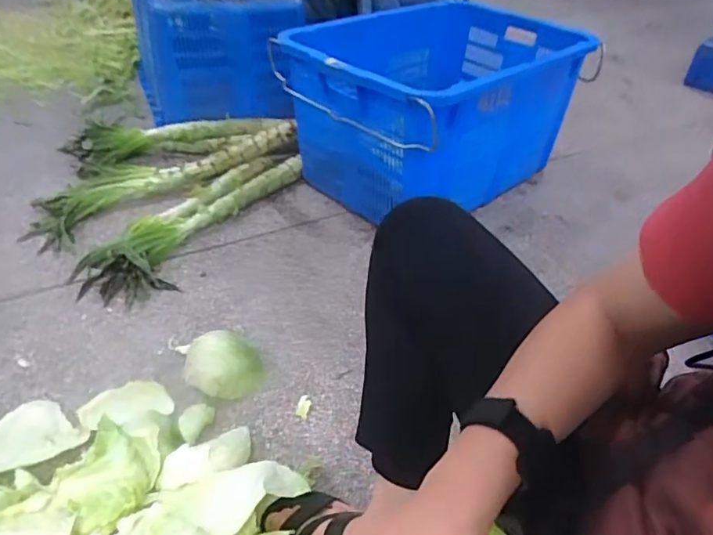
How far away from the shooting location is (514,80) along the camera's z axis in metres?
1.087

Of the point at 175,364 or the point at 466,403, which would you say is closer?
the point at 466,403

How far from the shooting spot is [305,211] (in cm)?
128.0

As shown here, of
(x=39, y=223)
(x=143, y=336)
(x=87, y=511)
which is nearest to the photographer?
(x=87, y=511)

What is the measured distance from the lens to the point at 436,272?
582 mm

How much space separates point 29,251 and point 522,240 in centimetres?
105.7

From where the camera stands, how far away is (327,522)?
0.641 metres

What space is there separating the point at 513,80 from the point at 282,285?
2.085 ft

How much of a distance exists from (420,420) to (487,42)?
1.312 meters

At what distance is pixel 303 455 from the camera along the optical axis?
783mm

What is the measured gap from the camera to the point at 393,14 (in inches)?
53.70

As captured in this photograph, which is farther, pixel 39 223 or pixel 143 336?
pixel 39 223

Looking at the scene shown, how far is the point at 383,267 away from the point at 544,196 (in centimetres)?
93.9

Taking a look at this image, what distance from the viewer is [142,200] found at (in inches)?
51.57

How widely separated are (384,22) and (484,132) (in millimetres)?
441

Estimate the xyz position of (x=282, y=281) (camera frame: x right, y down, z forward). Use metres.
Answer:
(-0.148, 0.028, 1.091)

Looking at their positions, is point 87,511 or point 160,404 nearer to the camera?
point 87,511

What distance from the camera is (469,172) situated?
1214mm

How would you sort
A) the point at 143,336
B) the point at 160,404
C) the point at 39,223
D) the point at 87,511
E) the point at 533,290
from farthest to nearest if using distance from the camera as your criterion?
the point at 39,223 → the point at 143,336 → the point at 160,404 → the point at 87,511 → the point at 533,290

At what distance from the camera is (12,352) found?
36.50 inches

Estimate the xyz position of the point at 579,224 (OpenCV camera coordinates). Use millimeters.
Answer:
(543, -105, 1261)

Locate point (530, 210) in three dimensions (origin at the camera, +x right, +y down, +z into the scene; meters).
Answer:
(0.437, -0.144, 1.311)

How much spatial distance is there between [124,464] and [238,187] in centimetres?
74.4
